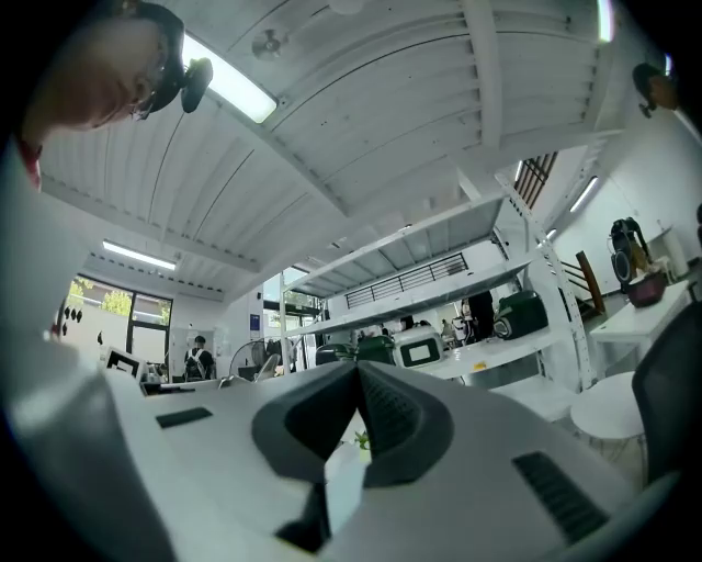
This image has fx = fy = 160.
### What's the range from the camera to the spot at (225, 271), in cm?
~284.5 cm

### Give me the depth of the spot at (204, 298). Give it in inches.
~125.1 in

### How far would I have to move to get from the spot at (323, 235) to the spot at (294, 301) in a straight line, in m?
~4.160 m

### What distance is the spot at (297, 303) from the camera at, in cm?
~582.3 cm

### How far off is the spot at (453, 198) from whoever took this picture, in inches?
~118.1 in

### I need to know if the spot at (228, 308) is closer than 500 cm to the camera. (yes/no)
yes

